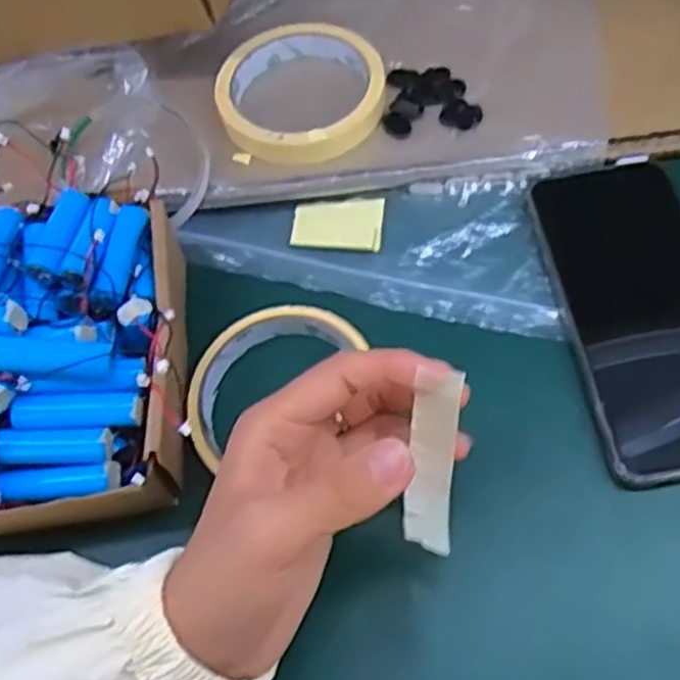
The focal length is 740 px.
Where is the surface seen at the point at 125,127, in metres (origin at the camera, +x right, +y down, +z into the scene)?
(-0.121, -0.120, 0.415)

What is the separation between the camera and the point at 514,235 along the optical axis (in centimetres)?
39.1

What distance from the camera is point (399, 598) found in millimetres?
325

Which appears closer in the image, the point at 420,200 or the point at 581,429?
the point at 581,429

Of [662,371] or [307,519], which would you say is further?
[662,371]

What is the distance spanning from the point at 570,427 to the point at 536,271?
87 mm

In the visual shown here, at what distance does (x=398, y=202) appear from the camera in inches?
16.11

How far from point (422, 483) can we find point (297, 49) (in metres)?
0.284

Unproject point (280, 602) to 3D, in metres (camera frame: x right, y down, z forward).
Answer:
(-0.020, 0.087, 0.255)

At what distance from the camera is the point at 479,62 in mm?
421

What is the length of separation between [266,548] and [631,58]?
1.120 feet

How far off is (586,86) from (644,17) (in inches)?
2.47

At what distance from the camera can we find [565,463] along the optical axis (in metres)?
0.337

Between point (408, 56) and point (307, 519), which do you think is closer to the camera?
point (307, 519)

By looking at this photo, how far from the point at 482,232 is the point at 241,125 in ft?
0.473

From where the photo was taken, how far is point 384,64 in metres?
0.424

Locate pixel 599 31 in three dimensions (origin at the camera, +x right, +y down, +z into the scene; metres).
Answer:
(0.153, -0.182, 0.418)

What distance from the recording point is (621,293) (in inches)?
14.30

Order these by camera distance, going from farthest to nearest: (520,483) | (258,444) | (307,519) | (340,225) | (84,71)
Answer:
(84,71) > (340,225) > (520,483) > (258,444) > (307,519)

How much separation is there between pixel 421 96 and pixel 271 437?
0.795 feet

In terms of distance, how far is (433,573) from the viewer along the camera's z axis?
328mm

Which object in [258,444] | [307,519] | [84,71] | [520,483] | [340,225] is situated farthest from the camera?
[84,71]

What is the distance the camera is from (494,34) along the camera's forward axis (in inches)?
16.79
